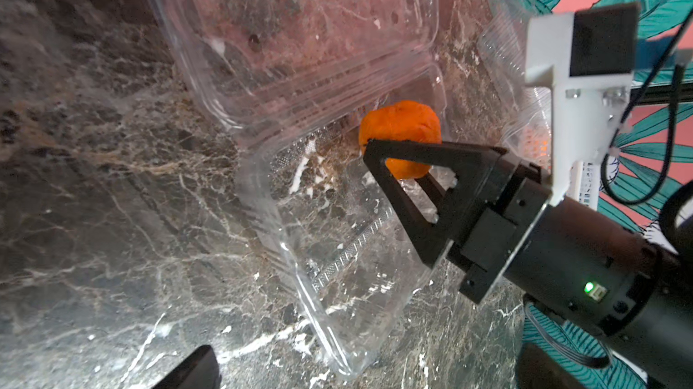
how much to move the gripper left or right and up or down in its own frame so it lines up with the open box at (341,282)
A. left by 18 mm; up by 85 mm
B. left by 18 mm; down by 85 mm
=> B. left by 18 mm; down by 85 mm
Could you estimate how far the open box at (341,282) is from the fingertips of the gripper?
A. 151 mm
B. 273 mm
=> A. 151 mm
